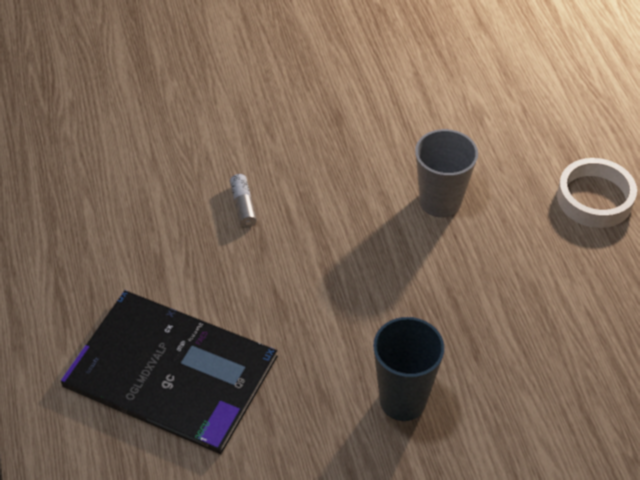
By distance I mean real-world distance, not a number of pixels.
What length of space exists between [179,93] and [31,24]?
25.9 cm

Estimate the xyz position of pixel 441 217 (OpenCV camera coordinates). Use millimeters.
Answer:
(147, -27, 1364)

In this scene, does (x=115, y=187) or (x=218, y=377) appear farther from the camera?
(x=115, y=187)

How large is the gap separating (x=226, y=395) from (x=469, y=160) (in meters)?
0.403

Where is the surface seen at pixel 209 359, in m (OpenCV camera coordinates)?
(-0.120, 0.130, 1.224)

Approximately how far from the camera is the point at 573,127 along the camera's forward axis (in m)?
1.458

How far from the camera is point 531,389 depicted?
1.214 m

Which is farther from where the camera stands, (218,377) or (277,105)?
(277,105)

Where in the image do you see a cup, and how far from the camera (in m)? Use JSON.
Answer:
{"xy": [444, 158], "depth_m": 1.361}

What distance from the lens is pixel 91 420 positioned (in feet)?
3.910

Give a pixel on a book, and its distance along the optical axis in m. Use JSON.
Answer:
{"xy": [171, 370], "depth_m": 1.215}

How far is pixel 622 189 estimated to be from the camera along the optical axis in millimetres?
1388

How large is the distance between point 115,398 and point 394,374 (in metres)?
0.305

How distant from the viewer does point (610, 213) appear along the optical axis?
52.62 inches

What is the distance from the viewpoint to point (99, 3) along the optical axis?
1.615m

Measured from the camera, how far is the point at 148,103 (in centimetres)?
148.8

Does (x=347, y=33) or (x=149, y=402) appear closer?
(x=149, y=402)

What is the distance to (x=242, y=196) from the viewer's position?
53.49 inches
